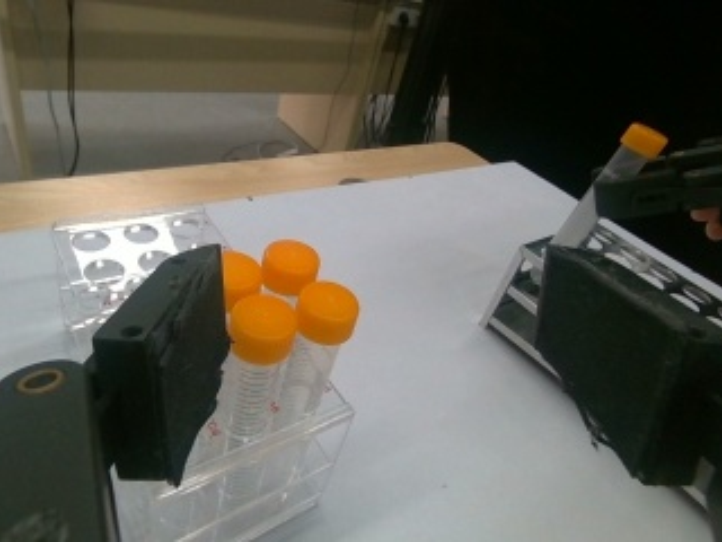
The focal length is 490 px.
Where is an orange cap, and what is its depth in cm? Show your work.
Location: (326, 308)
Edges: (296, 305), (355, 320)
Span in pixels = √((355 − 296)² + (320 − 305)²) = 61 px
Physical span ≈ 2.0 cm
Depth = focal length × physical span / span in pixels = 490 × 2.0 / 61 = 16.1 cm
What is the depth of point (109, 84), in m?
1.411
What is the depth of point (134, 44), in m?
1.381
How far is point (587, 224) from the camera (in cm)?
30.0
